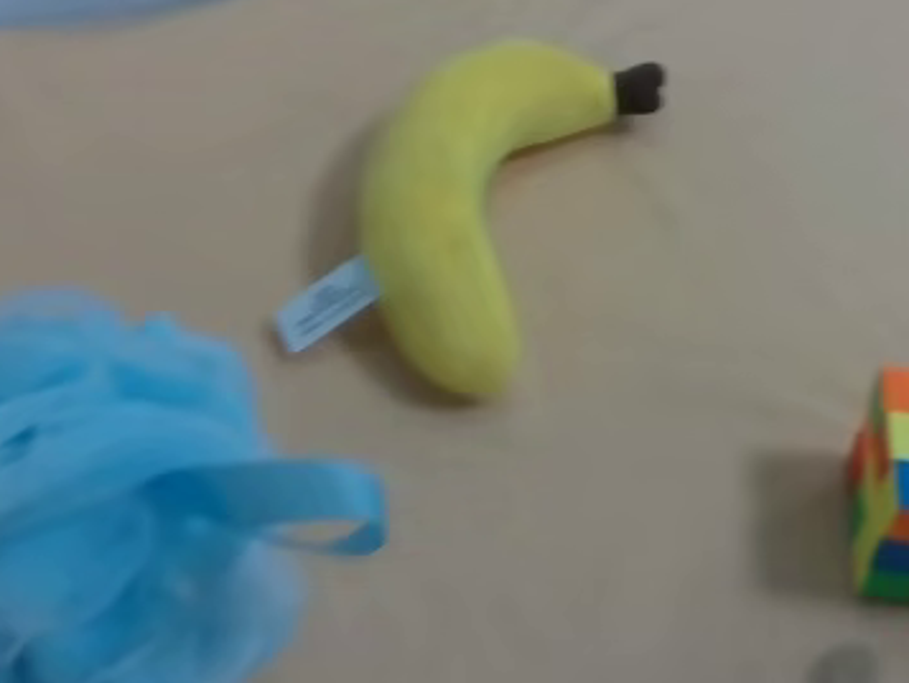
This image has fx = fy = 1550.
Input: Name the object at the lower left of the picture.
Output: It is a bath pouf.
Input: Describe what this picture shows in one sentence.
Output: A yellow plush banana with a white tag lies on a beige surface, with a blue mesh bath pouf to the left and part of a colorful puzzle cube at the right edge.
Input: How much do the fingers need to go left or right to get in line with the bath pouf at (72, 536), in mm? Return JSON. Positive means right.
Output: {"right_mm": -127}
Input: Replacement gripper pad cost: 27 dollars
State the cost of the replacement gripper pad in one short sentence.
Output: The replacement gripper pad costs 27 dollars.
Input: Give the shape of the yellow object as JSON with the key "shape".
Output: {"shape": "curved crescent"}
